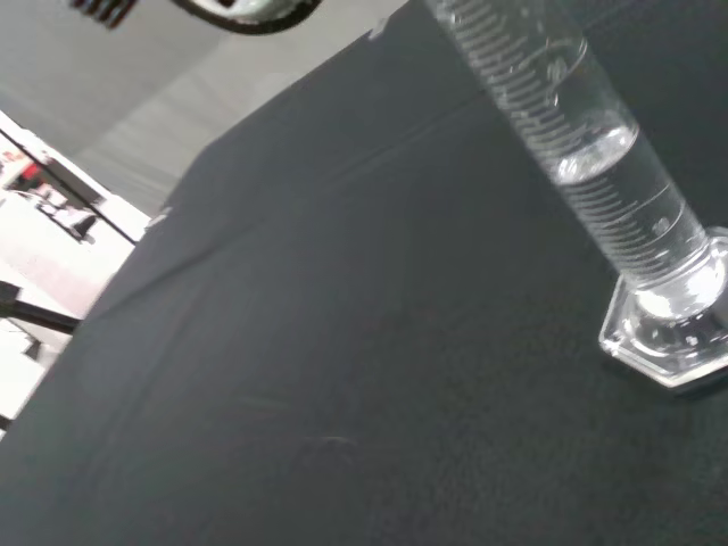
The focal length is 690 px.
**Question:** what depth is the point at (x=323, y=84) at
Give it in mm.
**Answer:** Looks like 766 mm.

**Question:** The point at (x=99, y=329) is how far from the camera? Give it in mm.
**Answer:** Its depth is about 690 mm.

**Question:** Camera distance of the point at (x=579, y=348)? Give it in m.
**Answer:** Approximately 0.246 m.

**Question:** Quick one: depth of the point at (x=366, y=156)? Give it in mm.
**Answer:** It's 524 mm away.

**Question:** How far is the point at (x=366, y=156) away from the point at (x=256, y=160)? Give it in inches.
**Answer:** 9.5 in or so.

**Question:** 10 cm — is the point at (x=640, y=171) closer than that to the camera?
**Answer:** no

